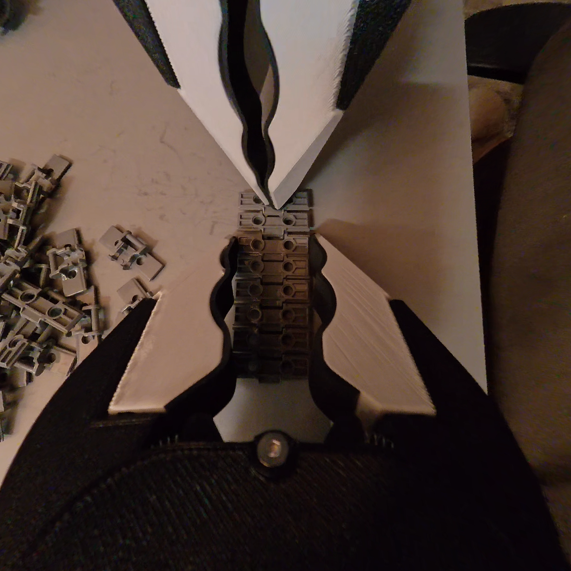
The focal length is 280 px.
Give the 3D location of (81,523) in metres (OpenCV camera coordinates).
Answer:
(-0.031, 0.036, 0.044)

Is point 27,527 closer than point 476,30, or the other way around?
point 27,527

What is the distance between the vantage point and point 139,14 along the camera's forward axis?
0.078m

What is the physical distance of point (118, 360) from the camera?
0.073 m

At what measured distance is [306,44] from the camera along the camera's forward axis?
74mm

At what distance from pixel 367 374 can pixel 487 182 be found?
0.153 m

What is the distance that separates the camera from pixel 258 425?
13.8 centimetres

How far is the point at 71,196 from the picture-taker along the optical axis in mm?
158

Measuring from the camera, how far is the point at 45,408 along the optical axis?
6.2 cm

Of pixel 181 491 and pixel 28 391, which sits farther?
pixel 28 391

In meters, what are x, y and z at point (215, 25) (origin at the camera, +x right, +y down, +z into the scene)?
(-0.020, -0.074, 0.076)

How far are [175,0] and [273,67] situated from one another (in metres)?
0.031

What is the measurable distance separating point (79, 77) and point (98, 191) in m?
0.084

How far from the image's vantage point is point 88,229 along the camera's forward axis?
154mm

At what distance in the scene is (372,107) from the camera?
0.550ft

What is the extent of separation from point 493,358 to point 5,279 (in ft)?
0.776

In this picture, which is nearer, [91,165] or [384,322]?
[384,322]

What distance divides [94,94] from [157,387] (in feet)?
0.652

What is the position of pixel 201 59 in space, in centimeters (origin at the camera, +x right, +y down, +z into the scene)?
(-2.7, -7.1, 8.5)

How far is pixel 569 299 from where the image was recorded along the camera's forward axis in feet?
0.382

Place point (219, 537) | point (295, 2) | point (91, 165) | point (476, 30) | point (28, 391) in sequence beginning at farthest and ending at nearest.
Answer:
1. point (476, 30)
2. point (91, 165)
3. point (28, 391)
4. point (295, 2)
5. point (219, 537)

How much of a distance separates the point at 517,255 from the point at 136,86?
0.234 meters

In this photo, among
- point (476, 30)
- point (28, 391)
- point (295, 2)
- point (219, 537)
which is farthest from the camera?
point (476, 30)
